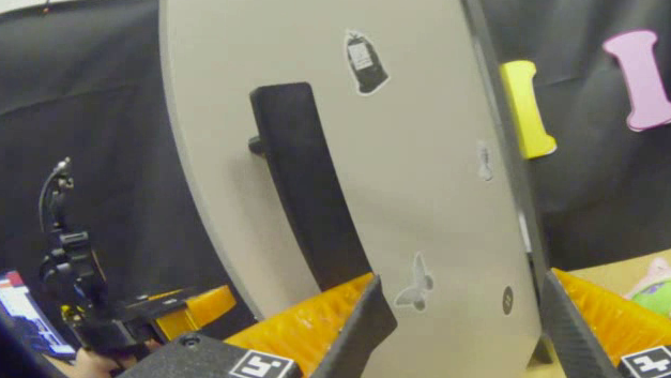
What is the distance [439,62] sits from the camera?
312 millimetres

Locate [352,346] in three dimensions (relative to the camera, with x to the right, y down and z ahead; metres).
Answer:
(0.001, 0.064, 0.113)

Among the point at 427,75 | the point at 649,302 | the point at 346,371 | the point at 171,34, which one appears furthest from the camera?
the point at 649,302

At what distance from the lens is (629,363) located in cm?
5.5

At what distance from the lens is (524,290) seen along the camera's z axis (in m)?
0.42

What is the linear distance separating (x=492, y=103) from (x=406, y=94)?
200mm

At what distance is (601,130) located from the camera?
26.20 inches

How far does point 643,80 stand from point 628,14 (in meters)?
0.23

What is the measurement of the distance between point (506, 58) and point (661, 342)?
0.95 metres

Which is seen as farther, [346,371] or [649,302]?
[649,302]

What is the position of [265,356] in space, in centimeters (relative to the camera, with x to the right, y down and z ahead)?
(-2.5, 5.5, 9.0)

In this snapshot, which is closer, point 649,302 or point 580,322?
point 580,322

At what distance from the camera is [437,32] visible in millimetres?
315

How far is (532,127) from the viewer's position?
786 millimetres

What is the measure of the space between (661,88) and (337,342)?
37.84 inches

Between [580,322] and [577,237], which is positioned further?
[577,237]

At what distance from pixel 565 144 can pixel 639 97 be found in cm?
25.3

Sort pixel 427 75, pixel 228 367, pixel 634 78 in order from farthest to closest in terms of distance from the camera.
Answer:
pixel 634 78, pixel 427 75, pixel 228 367

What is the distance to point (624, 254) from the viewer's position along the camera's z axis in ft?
2.19

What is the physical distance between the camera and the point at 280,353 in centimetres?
10.0

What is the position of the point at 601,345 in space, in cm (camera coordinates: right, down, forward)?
(7.3, 5.9, 7.2)

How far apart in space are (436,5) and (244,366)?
0.40 metres

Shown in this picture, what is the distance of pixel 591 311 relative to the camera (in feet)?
0.30
